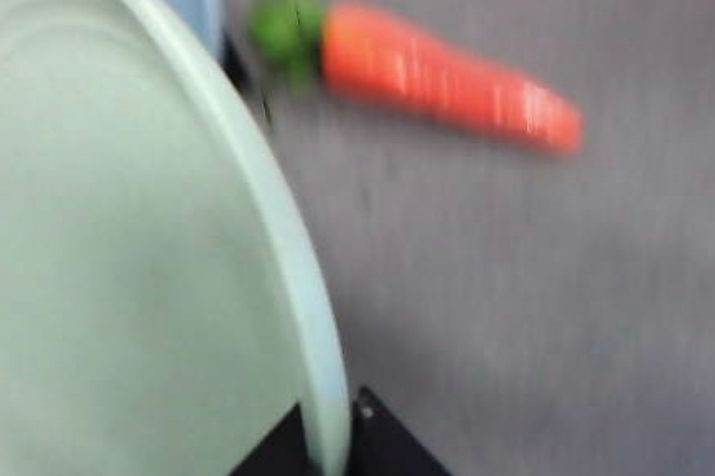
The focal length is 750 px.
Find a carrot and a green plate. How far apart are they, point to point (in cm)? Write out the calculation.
Carrot: pixel (368, 55), depth ≈ 38.7 cm
Green plate: pixel (89, 307), depth ≈ 16.7 cm
Gap across the image ≈ 13.7 cm
Depth gap = 38.7 − 16.7 = 22.0 cm
Straight-line distance = √(gap across the image² + depth gap²) = √(13.7² + 22.0²) = 25.9 cm
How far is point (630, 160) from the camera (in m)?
0.36
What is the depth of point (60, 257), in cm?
17.0
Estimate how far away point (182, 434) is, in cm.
15.5
